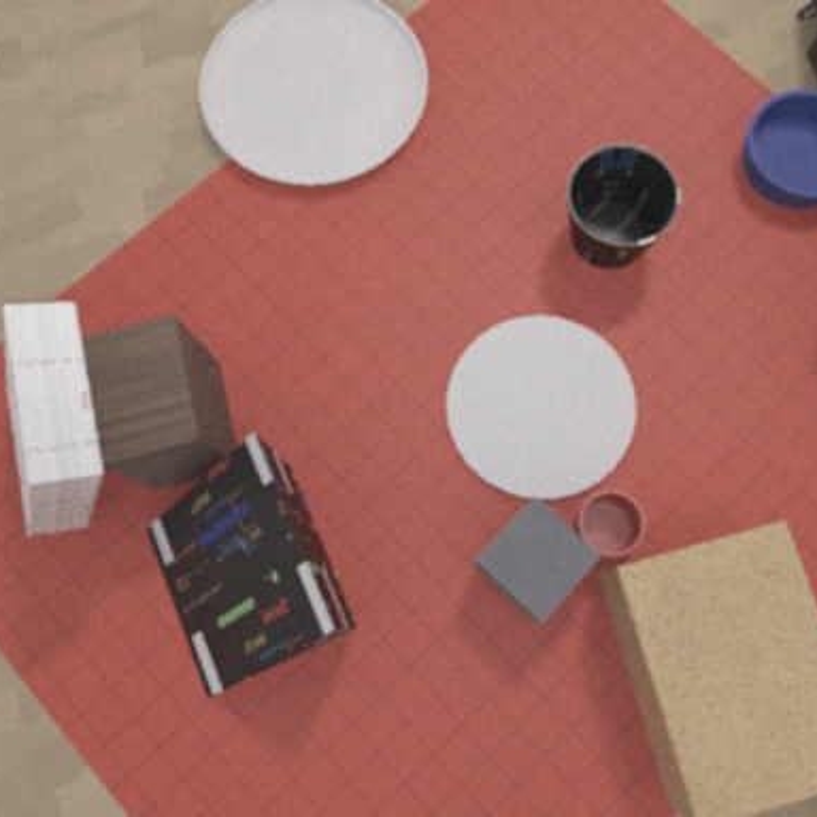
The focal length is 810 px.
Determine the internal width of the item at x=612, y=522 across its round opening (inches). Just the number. 1.2
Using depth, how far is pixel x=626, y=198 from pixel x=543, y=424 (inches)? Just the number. 5.6
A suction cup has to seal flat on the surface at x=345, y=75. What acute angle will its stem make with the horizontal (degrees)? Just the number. 90
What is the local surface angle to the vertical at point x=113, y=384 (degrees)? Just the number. 90
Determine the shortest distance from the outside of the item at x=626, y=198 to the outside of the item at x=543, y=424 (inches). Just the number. 1.4
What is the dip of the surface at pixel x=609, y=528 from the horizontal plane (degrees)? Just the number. 0
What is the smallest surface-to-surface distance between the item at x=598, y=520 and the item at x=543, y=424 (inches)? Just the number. 0.3
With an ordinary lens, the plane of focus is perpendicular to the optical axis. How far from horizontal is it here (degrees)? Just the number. 15
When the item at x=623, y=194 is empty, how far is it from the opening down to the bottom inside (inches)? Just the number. 1.8
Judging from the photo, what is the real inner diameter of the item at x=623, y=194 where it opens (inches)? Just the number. 2.2
